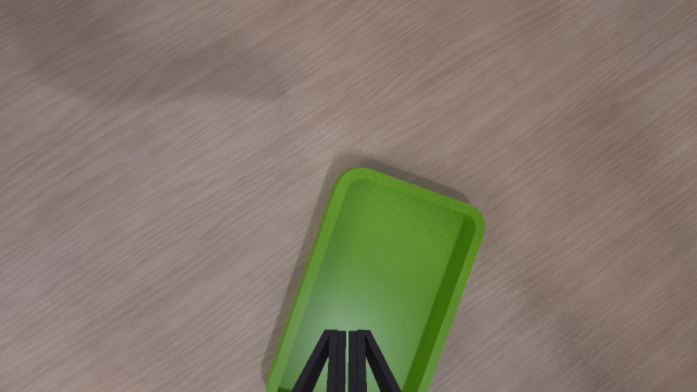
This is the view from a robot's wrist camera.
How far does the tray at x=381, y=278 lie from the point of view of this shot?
0.212 metres

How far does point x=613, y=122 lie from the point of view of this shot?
0.230 metres

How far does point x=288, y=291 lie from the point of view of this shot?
0.207 metres

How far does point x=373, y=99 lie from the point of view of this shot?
0.204 metres

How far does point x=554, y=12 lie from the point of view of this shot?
0.217 metres

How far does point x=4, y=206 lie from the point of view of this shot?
0.180 metres

